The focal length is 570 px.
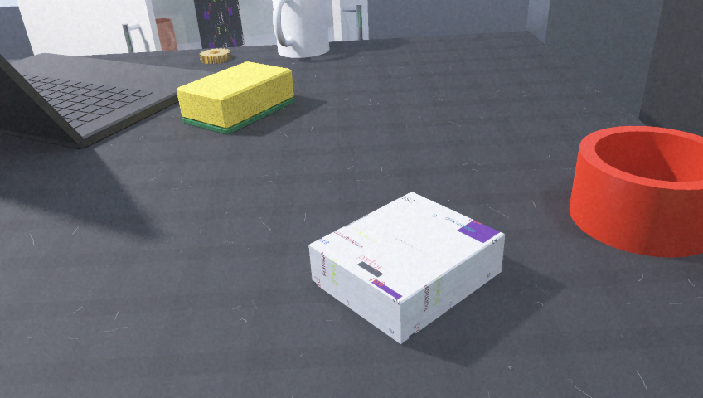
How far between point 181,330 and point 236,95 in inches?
11.45

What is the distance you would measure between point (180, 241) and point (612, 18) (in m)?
1.598

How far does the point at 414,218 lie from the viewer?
1.167 ft

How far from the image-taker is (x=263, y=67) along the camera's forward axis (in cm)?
62.0

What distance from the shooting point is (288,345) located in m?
0.305

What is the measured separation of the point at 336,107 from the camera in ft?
2.002

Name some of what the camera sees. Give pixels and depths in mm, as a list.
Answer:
- sponge (235, 97): 553 mm
- box (406, 263): 316 mm
- mug (301, 27): 762 mm

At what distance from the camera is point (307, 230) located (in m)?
0.402

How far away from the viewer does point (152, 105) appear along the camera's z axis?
612 millimetres

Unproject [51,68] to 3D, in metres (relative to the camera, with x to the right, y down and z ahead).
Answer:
(-0.391, -0.170, 0.750)

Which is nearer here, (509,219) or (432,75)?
(509,219)

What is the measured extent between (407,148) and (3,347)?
0.337 metres

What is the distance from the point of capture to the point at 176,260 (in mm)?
378

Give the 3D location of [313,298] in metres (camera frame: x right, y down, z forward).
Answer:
(-0.022, 0.059, 0.338)

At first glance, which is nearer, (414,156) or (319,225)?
(319,225)

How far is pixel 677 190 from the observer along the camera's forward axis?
1.094 feet

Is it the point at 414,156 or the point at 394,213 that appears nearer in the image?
the point at 394,213

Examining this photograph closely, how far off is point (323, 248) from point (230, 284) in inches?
2.63
